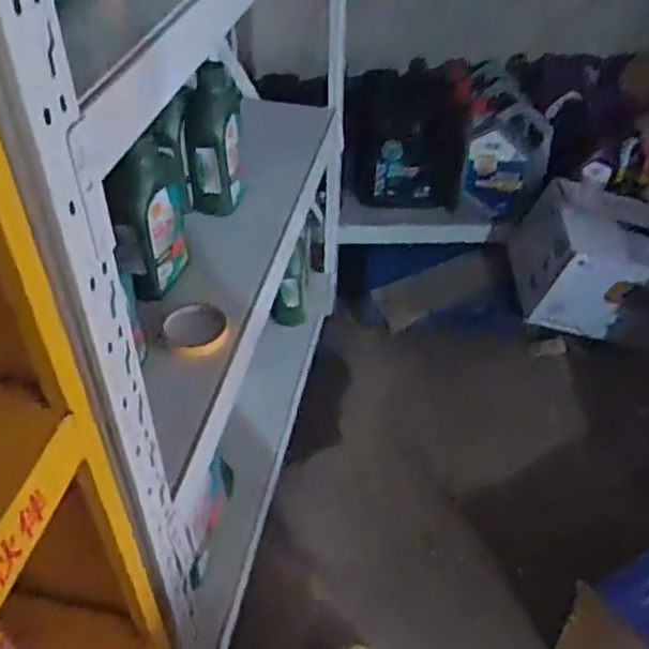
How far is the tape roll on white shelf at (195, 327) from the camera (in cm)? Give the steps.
Opposite edges: (162, 329), (228, 330)
Actual span ~ 8.3 cm
Span in the image = sqrt((228 - 162)**2 + (330 - 329)**2) = 66 px
Focal length ~ 700 px
Depth = focal length * actual span / span in the image = 700 * 8.3 / 66 = 88.0 cm
